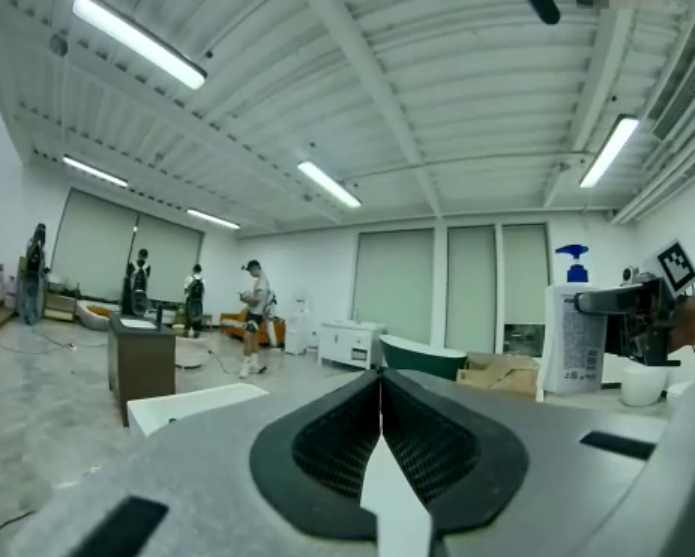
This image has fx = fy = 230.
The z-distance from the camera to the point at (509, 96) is 4.1ft.
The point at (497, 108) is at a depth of 4.7ft.
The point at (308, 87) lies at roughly 5.2ft from the camera.
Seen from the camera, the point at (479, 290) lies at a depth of 10.9ft.
